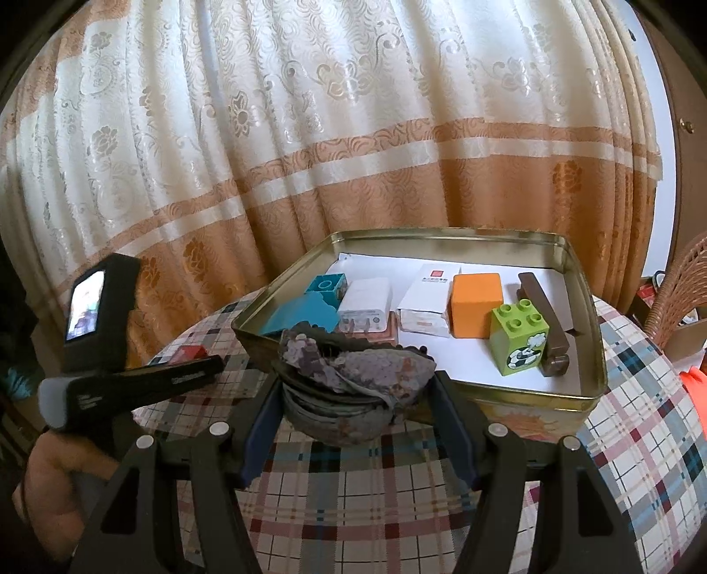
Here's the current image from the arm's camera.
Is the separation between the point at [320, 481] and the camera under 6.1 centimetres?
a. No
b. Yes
a

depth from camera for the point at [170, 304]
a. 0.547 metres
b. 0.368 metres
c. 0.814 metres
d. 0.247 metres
a

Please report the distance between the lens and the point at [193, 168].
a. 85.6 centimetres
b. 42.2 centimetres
b

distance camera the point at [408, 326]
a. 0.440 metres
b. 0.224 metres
b

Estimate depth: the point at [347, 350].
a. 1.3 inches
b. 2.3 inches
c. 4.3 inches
c

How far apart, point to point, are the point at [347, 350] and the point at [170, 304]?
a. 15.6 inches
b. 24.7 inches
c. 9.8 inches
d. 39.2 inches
b

